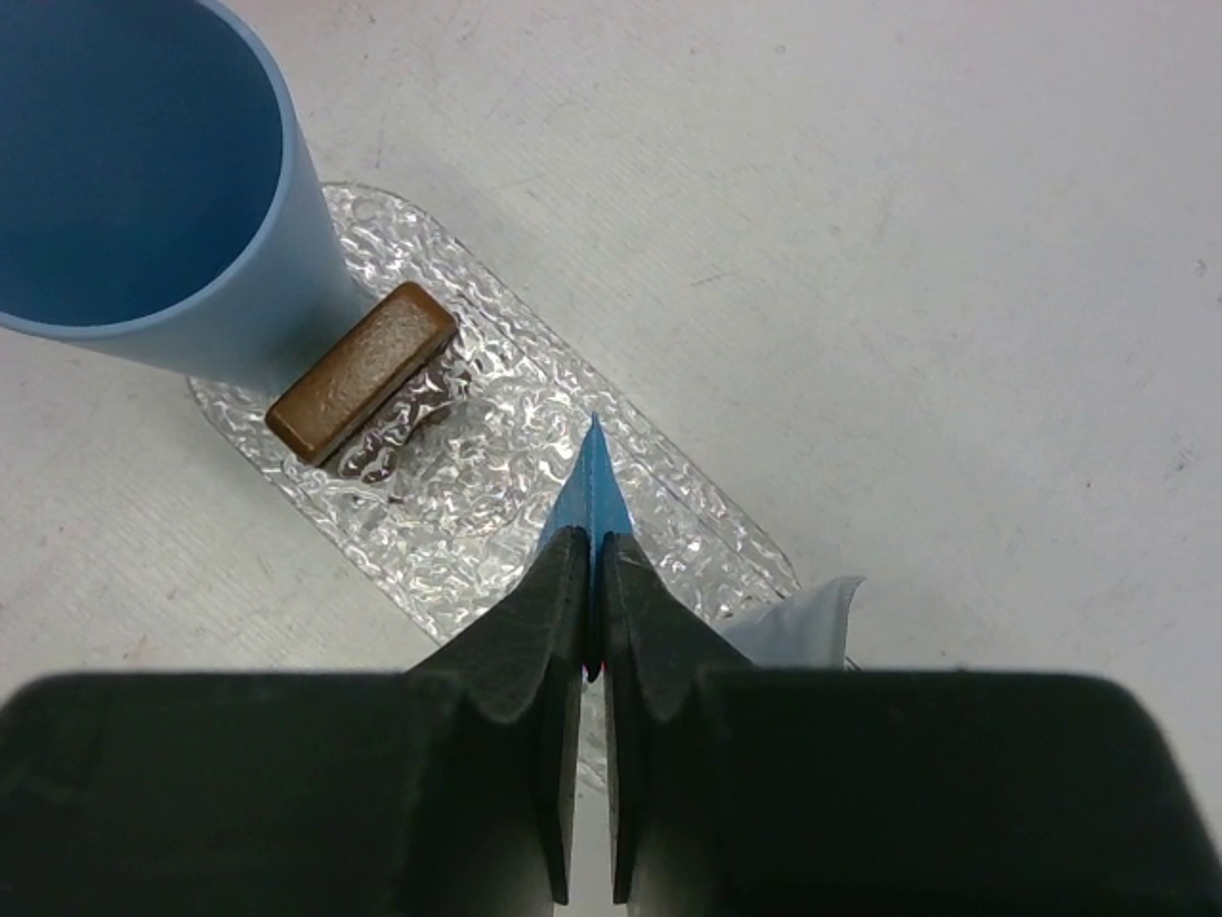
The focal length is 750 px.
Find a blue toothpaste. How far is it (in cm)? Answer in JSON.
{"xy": [596, 488], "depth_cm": 14.5}
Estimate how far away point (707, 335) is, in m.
0.308
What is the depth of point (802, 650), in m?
0.135
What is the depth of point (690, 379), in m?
0.305
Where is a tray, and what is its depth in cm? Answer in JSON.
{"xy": [480, 497], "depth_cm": 28.6}
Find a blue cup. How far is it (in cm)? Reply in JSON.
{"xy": [134, 172], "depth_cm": 22.2}
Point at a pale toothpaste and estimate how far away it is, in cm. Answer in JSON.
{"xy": [802, 619], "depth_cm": 14.0}
